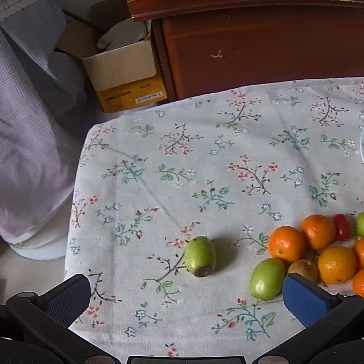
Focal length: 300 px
(1) How wide is the oval green fruit @ (x=201, y=256), for grasping purposes?
Solution: 2.8 cm.
(2) For this image, determine the depth of the oval green fruit @ (x=201, y=256).
[A] 24.3 cm [B] 46.0 cm [C] 165.2 cm [D] 87.2 cm
Solution: A
